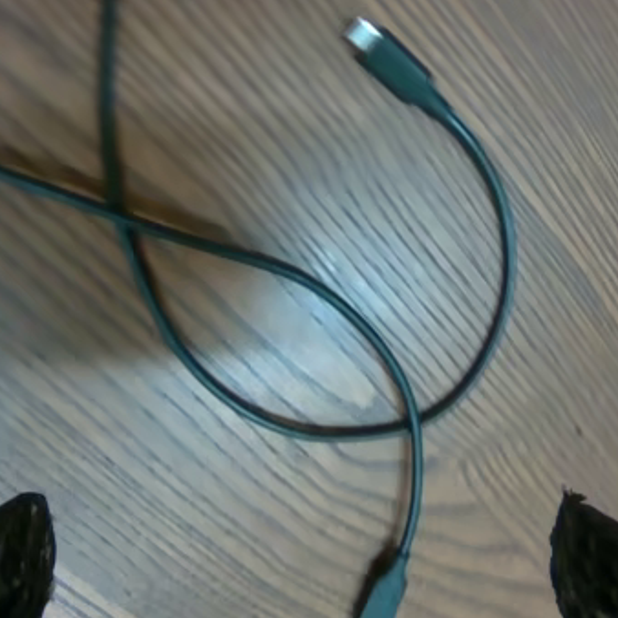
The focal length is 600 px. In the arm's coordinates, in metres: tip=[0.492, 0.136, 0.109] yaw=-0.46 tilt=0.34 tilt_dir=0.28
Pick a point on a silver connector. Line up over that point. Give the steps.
Silver connector: at (364, 35)
Going straight down, the gripper lands at: (224, 344)
Gap right in the image ≈ 0.046 m
Gap up in the image ≈ 0.100 m
Image right, in the arm's axes = (cos(yaw), sin(yaw)) = (cos(-0.46), sin(-0.46)) = (0.896, -0.444)
Image up, in the arm's axes = (-sin(yaw), cos(yaw)) = (0.444, 0.896)
Move = gap right × image right + gap up × image up = 0.046 × (0.896, -0.444) + 0.100 × (0.444, 0.896) = (0.086, 0.069) m
Target = tip + move = (0.492, 0.136) + (0.086, 0.069) = (0.578, 0.205) m
Length of the move = √(0.086² + 0.069²) = 0.110 m
Lined up before moving (within 0.02 m)? 0.110 ≥ 0.02, so no
